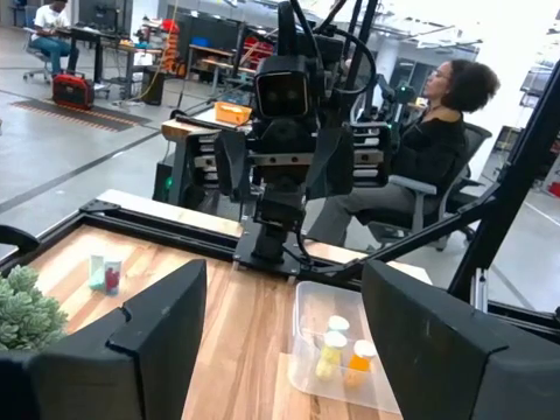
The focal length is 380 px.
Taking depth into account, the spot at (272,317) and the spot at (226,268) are 14 cm apart.
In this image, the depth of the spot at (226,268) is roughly 68 cm.
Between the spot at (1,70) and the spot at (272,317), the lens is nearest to the spot at (272,317).
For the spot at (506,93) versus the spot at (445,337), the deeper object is the spot at (506,93).
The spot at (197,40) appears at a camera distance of 462 cm.
